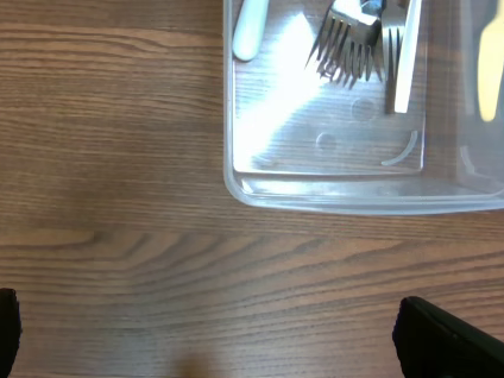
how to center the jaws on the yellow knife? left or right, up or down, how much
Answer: right: 229 mm, up: 33 mm
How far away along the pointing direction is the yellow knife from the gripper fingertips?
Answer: 251 mm
